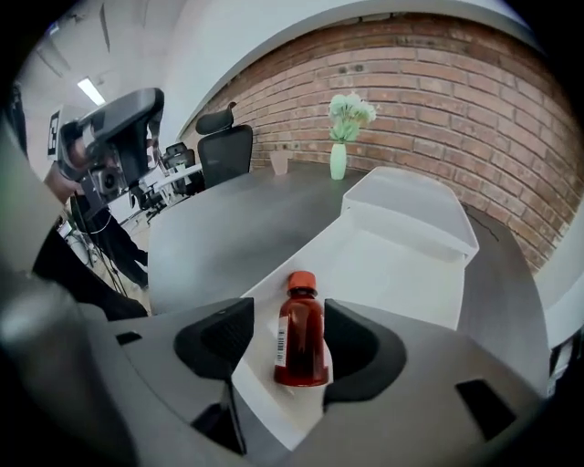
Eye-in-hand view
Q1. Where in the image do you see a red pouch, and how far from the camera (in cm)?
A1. not in this picture

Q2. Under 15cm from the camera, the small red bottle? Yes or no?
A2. yes

